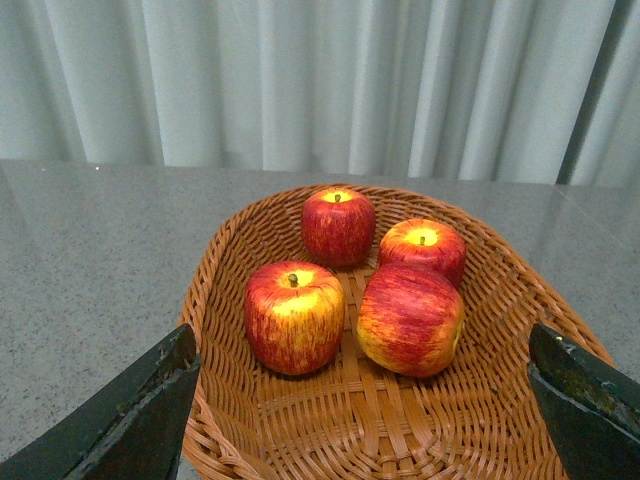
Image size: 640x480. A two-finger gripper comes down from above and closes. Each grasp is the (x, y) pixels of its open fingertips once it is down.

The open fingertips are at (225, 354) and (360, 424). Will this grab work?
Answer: No

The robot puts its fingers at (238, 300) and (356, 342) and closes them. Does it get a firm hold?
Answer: Yes

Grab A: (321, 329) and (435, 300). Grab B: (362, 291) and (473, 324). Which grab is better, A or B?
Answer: B

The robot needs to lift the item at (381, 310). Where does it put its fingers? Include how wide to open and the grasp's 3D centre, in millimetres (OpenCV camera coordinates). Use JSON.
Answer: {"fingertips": [[359, 291], [474, 337]], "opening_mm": 82, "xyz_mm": [62, 45, 268]}

